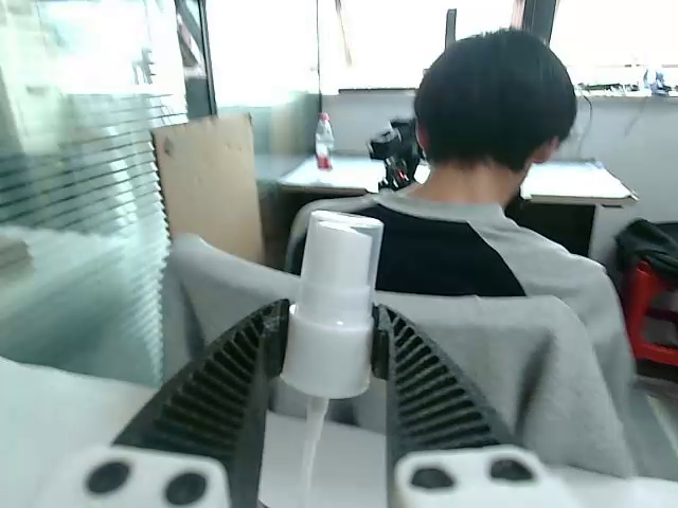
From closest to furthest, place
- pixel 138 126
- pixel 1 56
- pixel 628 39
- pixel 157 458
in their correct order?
pixel 157 458
pixel 1 56
pixel 138 126
pixel 628 39

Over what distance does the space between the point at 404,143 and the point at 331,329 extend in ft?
3.867

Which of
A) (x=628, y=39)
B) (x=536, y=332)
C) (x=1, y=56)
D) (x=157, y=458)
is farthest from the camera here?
(x=628, y=39)

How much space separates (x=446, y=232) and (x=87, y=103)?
800 mm

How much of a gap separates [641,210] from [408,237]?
2.072m

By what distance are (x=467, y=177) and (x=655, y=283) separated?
1.699 m

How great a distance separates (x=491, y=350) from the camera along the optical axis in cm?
47.6

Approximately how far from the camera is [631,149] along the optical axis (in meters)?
2.187

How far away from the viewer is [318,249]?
0.410 feet

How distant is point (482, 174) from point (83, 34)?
0.845 meters

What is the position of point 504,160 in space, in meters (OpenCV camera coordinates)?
(0.211, -0.127, 0.643)

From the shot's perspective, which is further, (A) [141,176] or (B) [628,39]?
(B) [628,39]

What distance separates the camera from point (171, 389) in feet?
0.309

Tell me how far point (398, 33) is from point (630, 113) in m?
1.107

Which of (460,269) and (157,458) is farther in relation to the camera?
(460,269)

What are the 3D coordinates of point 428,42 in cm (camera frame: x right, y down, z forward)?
(37.3, -97.9, 221.5)

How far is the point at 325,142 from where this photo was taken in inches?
85.56

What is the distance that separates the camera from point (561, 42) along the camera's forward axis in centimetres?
218.1

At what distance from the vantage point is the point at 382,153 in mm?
1256

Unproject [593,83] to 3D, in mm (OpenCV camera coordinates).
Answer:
(1123, -783, 2189)

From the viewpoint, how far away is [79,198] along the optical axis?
38.69 inches

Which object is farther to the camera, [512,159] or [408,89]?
[408,89]

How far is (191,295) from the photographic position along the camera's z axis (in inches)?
23.97
